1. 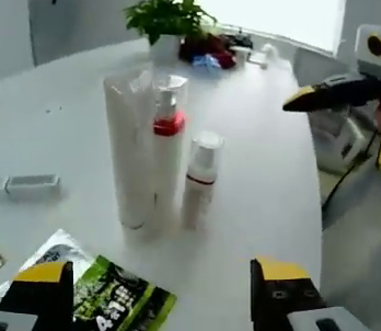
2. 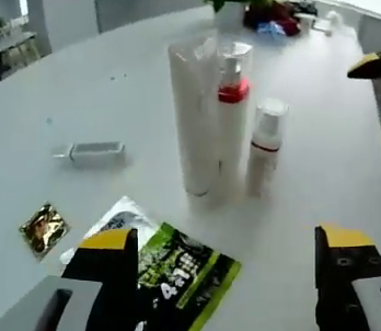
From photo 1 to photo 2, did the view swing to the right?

no

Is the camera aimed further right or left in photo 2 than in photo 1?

left

